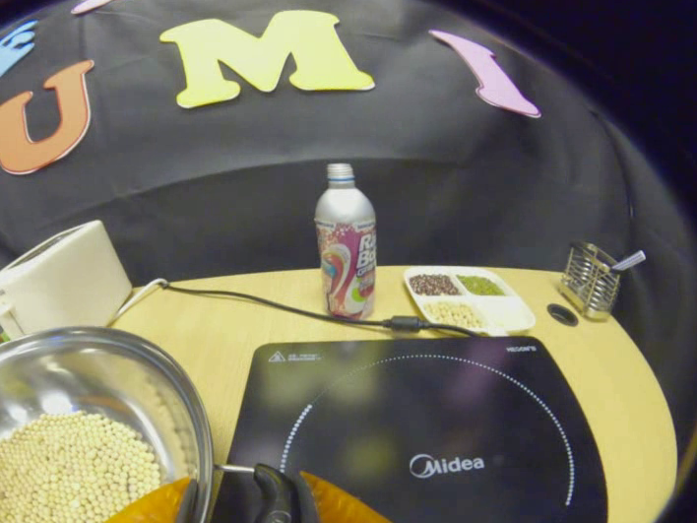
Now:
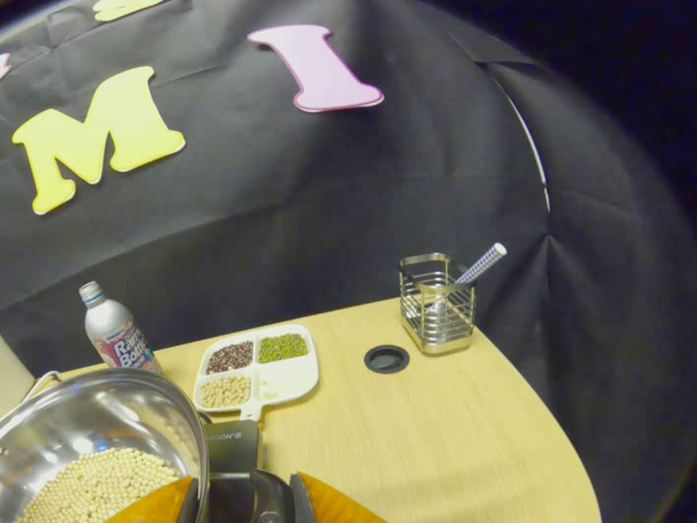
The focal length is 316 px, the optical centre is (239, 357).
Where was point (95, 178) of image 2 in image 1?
[267, 87]
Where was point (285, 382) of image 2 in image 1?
[503, 315]
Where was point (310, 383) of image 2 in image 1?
[528, 319]
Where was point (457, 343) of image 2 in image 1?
[602, 314]
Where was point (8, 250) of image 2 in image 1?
[124, 141]
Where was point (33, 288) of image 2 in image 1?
[151, 185]
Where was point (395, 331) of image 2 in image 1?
[556, 295]
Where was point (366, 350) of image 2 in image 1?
[546, 304]
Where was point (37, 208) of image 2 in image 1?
[183, 101]
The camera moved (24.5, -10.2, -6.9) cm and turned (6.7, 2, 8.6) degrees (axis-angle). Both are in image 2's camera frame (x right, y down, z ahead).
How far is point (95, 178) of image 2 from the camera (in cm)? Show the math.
Same point in image 1: (267, 87)
Lens distortion: too large to triangulate
Depth by eye: about 48.6 cm
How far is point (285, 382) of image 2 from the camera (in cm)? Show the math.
Same point in image 1: (503, 315)
Lens distortion: too large to triangulate
Depth by eye: about 35.8 cm
